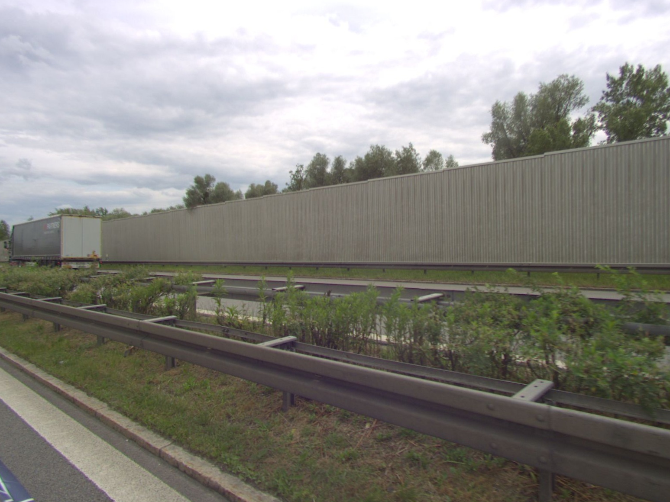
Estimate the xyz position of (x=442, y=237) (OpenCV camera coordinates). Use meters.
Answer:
(4.56, -0.56, 18.40)

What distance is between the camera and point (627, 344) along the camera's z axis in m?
2.44

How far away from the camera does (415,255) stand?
19.3 m

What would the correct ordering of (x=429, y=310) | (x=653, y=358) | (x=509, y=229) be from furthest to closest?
1. (x=509, y=229)
2. (x=429, y=310)
3. (x=653, y=358)

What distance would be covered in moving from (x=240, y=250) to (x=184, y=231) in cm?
711

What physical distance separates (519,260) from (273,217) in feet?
46.8

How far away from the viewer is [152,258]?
36243 millimetres

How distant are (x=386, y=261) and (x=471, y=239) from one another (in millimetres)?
4234

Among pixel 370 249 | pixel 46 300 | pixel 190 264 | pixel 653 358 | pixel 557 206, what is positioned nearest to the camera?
pixel 653 358

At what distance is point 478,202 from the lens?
1728 centimetres

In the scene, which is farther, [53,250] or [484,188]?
[53,250]

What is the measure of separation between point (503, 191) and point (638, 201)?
4.30m

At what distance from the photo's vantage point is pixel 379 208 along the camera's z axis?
2050cm

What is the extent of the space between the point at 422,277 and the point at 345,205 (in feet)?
21.5

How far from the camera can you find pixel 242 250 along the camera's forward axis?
27.8 meters

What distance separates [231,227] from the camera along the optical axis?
2849 cm

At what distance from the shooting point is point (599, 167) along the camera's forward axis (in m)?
14.5

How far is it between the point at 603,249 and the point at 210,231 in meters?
23.7

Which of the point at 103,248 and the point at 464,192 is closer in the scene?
the point at 464,192

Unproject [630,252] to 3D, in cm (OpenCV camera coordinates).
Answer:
(957, 6, 1404)

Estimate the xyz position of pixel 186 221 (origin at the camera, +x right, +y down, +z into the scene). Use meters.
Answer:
(-11.06, -2.18, 32.23)

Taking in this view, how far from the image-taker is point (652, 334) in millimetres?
2560

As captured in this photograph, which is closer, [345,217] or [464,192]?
[464,192]
